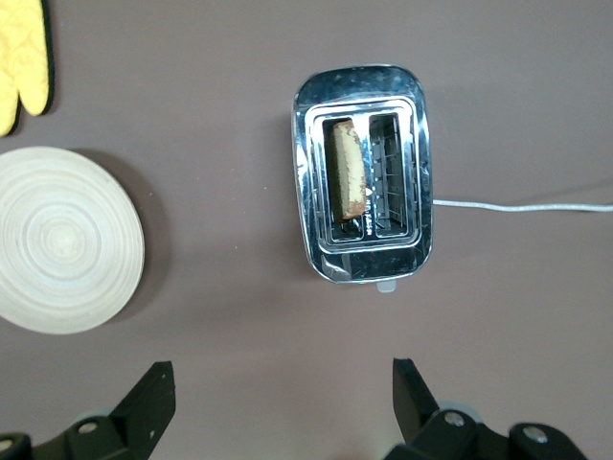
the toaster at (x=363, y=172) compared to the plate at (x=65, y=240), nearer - the toaster
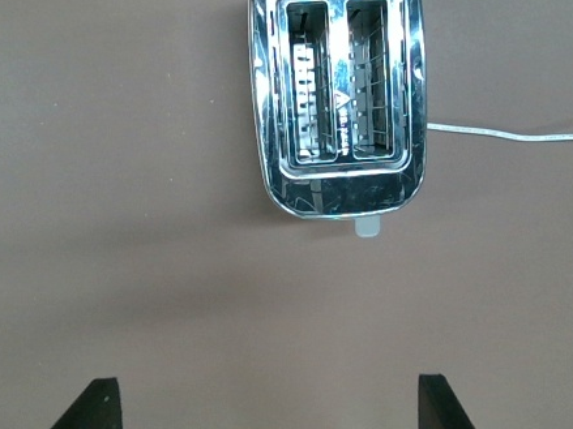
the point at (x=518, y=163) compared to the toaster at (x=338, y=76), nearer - the toaster at (x=338, y=76)
